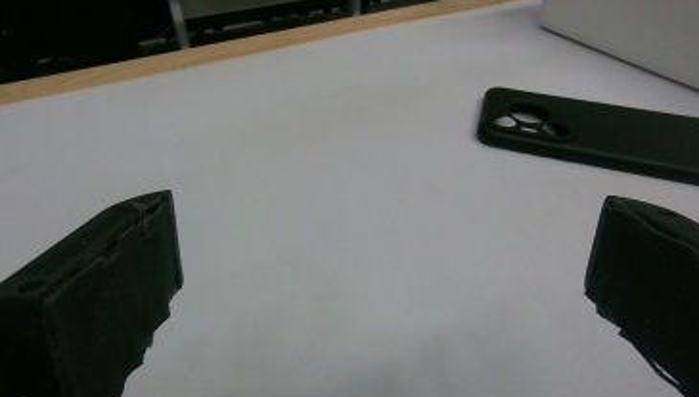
the surface at [230, 227] distance to camera (mm): 233
the surface at [481, 96] rearward offset from the surface at [259, 200] (mm): 99
the surface at [322, 240] depth estimate (mm): 226
